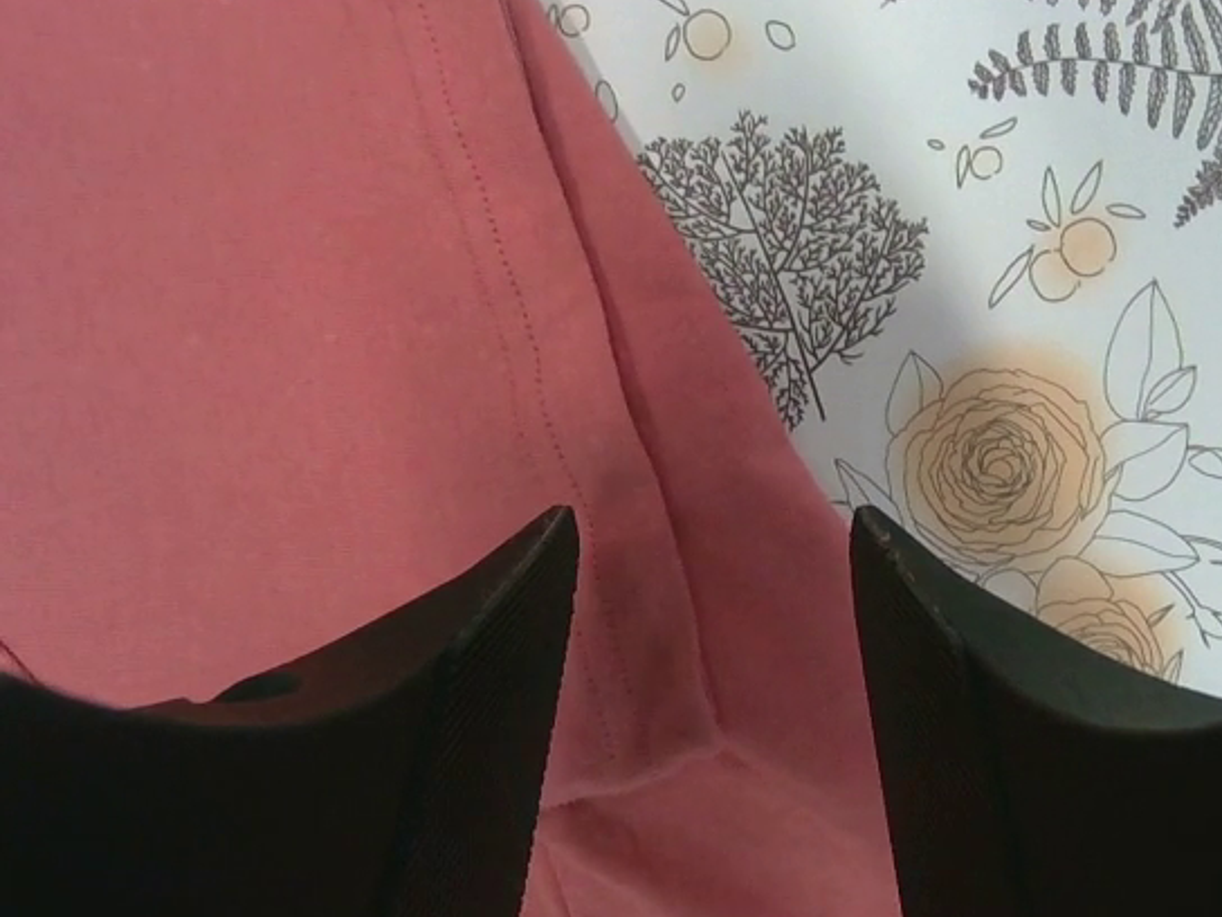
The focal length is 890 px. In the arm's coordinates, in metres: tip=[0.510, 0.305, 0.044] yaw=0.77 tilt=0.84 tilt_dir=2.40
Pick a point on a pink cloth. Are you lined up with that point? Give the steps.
Pink cloth: pixel (351, 295)
Spot straight below the gripper: (717, 513)
Error right in the picture ≈ -0.071 m
Error up in the picture ≈ 0.041 m
Picture right, in the arm's axes = (cos(yaw), sin(yaw)) = (cos(0.77), sin(0.77)) = (0.718, 0.696)
Picture up, in the arm's axes = (-sin(yaw), cos(yaw)) = (-0.696, 0.718)
Move = error right × picture right + error up × picture up = -0.071 × (0.718, 0.696) + 0.041 × (-0.696, 0.718) = (-0.080, -0.020) m
New position = tip + move = (0.510, 0.305) + (-0.080, -0.020) = (0.430, 0.285) m
Length of the move = √((-0.080)² + (-0.020)²) = 0.082 m
Lined up (within 0.02 m)? 0.082 ≥ 0.02, so no
